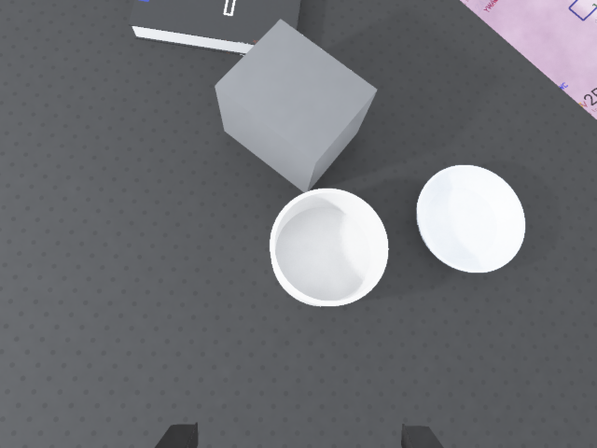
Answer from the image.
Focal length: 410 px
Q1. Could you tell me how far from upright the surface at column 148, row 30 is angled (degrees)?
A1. 3°

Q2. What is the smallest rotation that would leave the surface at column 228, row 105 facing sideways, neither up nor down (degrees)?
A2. 0°

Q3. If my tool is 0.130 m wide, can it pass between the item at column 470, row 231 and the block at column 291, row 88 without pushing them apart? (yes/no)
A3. no

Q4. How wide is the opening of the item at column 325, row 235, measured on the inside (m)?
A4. 0.080 m

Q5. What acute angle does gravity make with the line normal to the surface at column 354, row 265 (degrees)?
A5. 0°

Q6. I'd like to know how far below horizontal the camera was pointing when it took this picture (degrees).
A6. 76°

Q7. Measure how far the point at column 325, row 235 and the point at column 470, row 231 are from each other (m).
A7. 0.124 m

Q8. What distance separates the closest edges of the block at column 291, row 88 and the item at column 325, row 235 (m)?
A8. 0.010 m

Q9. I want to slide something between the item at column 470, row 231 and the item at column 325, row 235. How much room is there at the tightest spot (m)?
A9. 0.035 m

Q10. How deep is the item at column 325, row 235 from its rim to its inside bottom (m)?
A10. 0.035 m

